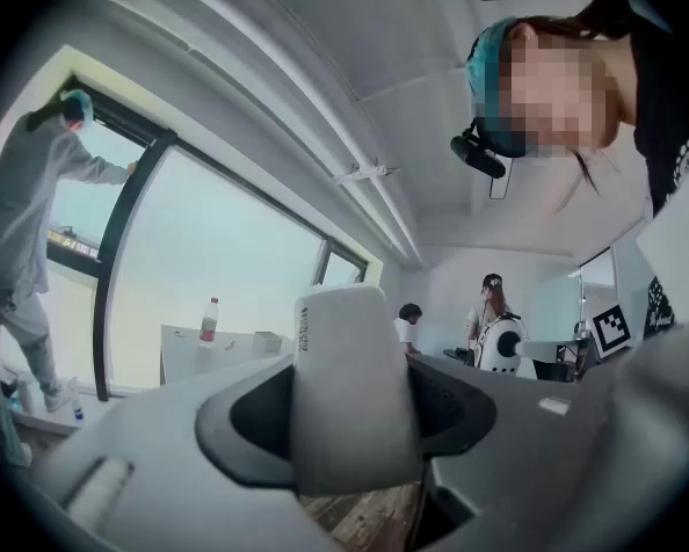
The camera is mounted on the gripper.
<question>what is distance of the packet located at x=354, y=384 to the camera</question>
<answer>0.08 m.</answer>
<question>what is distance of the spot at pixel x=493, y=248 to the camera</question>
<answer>2.59 m.</answer>
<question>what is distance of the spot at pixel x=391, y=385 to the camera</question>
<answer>0.08 m.</answer>
